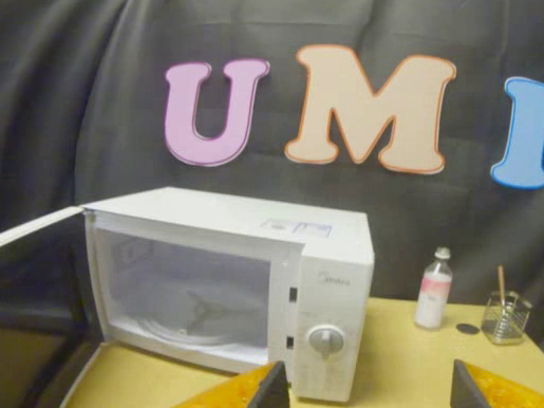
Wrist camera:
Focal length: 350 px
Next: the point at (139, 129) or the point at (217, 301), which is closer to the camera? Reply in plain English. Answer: The point at (217, 301) is the nearer one.
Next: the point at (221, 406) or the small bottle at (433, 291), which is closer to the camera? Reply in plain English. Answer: The point at (221, 406) is the nearer one.
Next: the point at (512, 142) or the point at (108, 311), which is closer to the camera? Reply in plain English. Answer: The point at (108, 311) is the nearer one.
